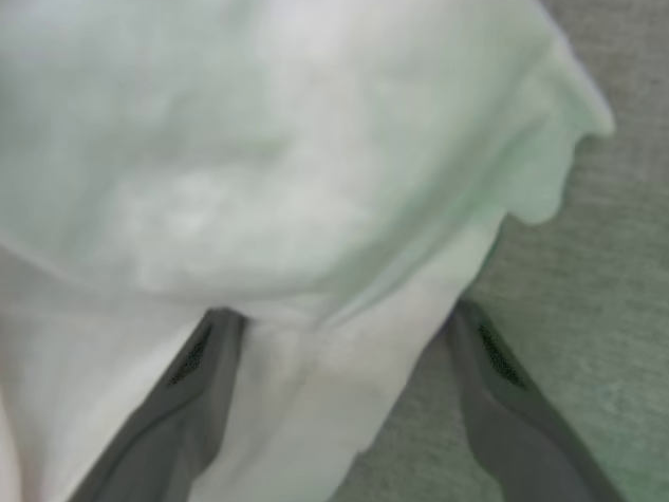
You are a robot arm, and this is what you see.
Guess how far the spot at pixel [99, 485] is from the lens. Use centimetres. 6.7 centimetres
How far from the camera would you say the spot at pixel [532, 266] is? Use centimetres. 9.3 centimetres
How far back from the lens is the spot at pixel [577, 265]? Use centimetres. 9.1 centimetres
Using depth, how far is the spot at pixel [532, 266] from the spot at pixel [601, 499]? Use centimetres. 4.1 centimetres
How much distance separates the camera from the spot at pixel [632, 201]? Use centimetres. 8.9 centimetres
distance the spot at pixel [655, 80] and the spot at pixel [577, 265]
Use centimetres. 3.4 centimetres
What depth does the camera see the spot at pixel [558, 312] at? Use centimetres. 9.2 centimetres
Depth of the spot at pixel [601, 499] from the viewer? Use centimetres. 6.3 centimetres
